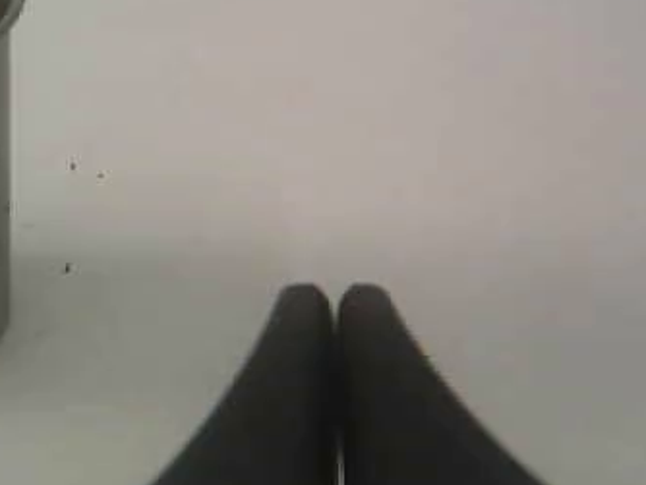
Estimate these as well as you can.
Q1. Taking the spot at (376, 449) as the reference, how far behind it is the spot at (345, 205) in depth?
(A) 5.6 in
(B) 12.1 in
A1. (B)

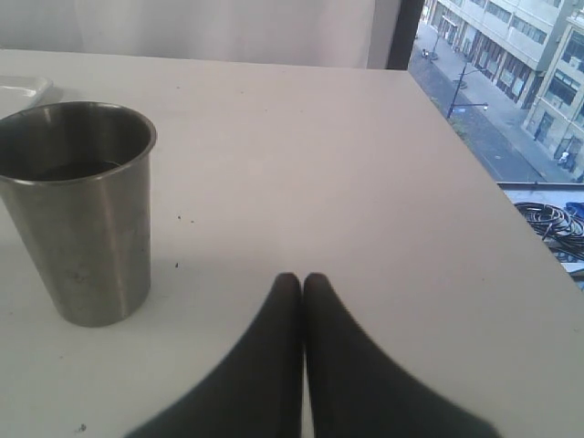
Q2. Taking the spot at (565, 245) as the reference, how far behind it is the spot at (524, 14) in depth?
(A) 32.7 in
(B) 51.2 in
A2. (A)

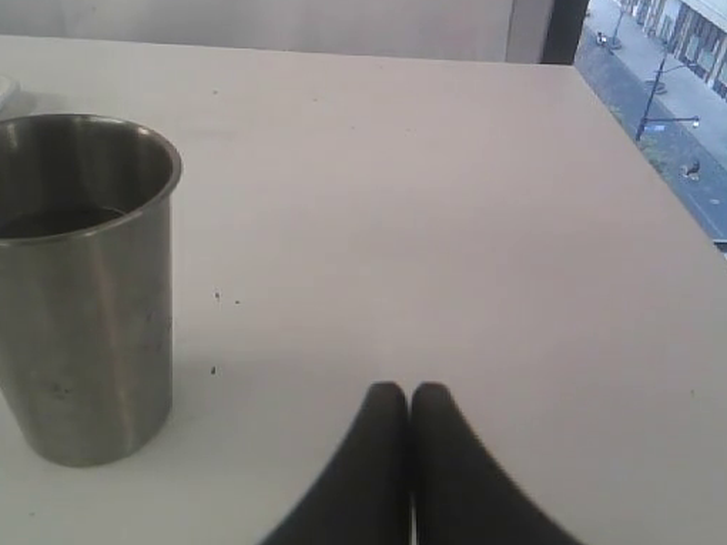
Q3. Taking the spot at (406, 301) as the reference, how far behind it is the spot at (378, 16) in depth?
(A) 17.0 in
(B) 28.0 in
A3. (A)

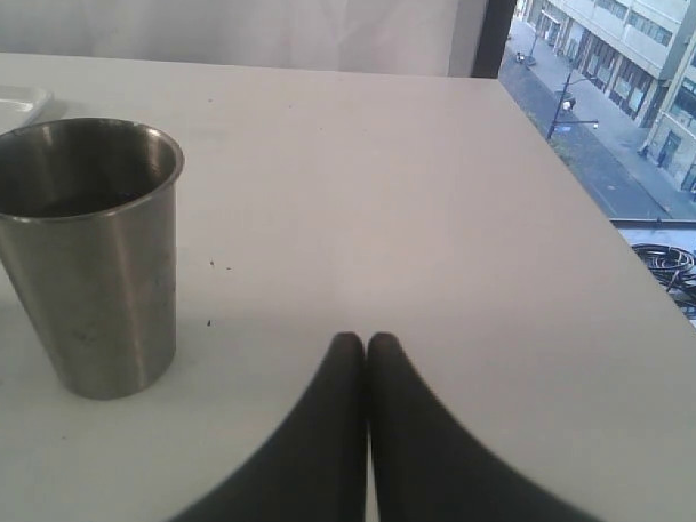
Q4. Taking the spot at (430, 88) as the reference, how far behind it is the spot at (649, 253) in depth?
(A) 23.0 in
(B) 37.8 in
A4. (A)

